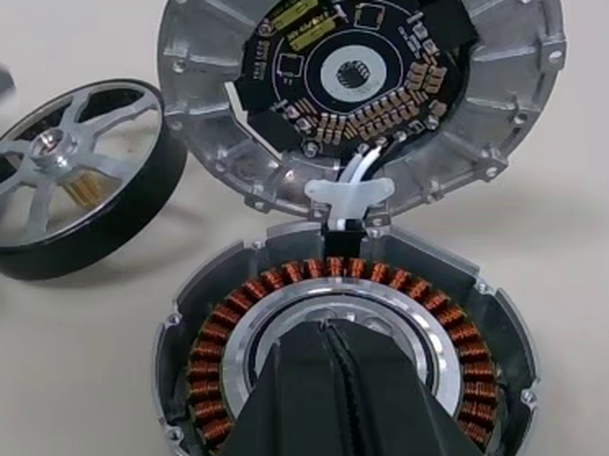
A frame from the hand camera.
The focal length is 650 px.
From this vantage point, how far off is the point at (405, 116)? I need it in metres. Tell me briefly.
0.167 m from the camera.
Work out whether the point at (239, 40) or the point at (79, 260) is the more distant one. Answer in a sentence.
The point at (79, 260) is further away.
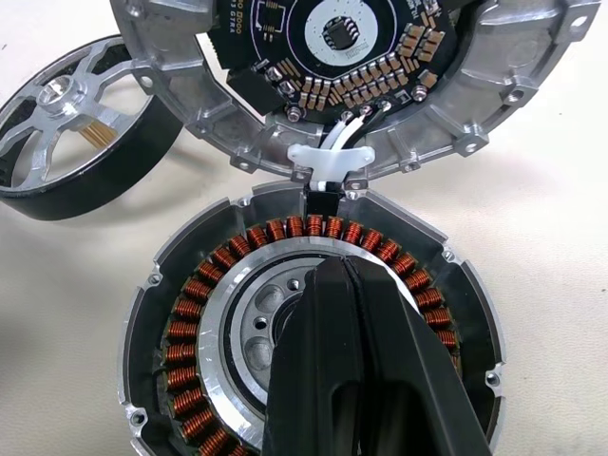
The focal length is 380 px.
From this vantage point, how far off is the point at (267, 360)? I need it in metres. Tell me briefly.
0.096 m from the camera.
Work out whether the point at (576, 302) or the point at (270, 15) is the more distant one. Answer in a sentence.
The point at (576, 302) is further away.
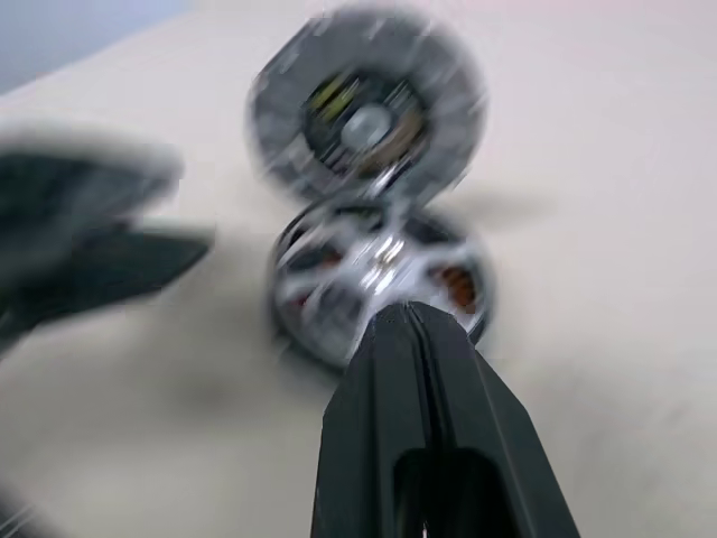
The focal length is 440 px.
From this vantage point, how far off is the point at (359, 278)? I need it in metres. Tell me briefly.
0.170 m from the camera.
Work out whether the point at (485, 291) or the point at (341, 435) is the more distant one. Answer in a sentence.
The point at (485, 291) is further away.
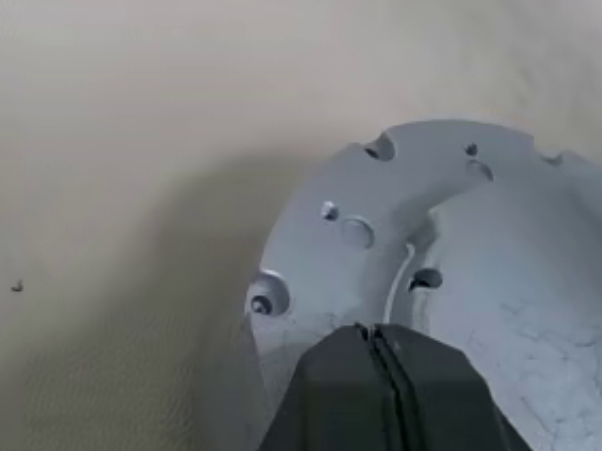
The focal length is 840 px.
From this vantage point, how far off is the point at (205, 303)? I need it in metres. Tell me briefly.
0.133 m from the camera.
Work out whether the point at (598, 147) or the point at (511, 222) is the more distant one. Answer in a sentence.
The point at (598, 147) is further away.
